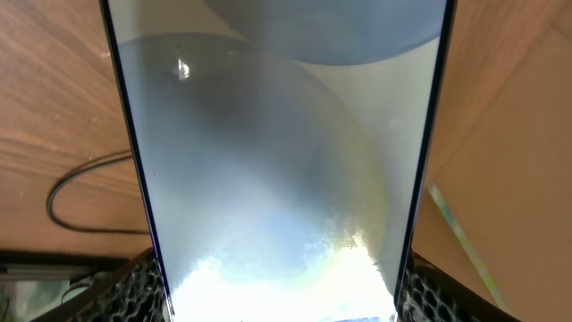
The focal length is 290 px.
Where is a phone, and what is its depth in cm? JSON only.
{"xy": [279, 89], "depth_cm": 6.7}
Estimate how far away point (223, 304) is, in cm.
9.2
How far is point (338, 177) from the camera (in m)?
0.076
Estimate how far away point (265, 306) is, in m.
0.093
